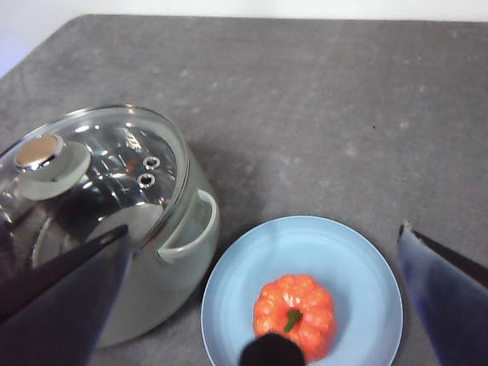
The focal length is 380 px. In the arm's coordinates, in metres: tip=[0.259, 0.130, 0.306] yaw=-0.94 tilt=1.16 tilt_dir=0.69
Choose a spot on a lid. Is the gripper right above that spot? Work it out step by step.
Lid: pixel (98, 191)
Going straight down, the gripper lands: below the picture
Error right in the picture ~ -0.250 m
Error up in the picture ~ 0.247 m
Picture right, in the arm's axes = (cos(yaw), sin(yaw)) = (cos(-0.94), sin(-0.94)) = (0.590, -0.808)
Picture up, in the arm's axes = (-sin(yaw), cos(yaw)) = (0.808, 0.590)
Move = error right * picture right + error up * picture up = -0.250 * (0.590, -0.808) + 0.247 * (0.808, 0.590) = (0.052, 0.348) m
Goal = tip + move = (0.259, 0.130) + (0.052, 0.348) = (0.311, 0.478) m
Distance to move = sqrt(0.052**2 + 0.348**2) = 0.352 m
Lined up (within 0.02 m)? 0.352 >= 0.02, so no
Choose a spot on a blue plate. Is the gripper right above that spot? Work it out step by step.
Blue plate: pixel (320, 247)
Going straight down, the gripper lands: below the picture
Error right in the picture ~ 0.028 m
Error up in the picture ~ 0.163 m
Picture right, in the arm's axes = (cos(yaw), sin(yaw)) = (cos(-0.94), sin(-0.94)) = (0.590, -0.808)
Picture up, in the arm's axes = (-sin(yaw), cos(yaw)) = (0.808, 0.590)
Move = error right * picture right + error up * picture up = 0.028 * (0.590, -0.808) + 0.163 * (0.808, 0.590) = (0.148, 0.074) m
Goal = tip + move = (0.259, 0.130) + (0.148, 0.074) = (0.407, 0.204) m
Distance to move = sqrt(0.148**2 + 0.074**2) = 0.165 m
Lined up (within 0.02 m)? 0.165 >= 0.02, so no
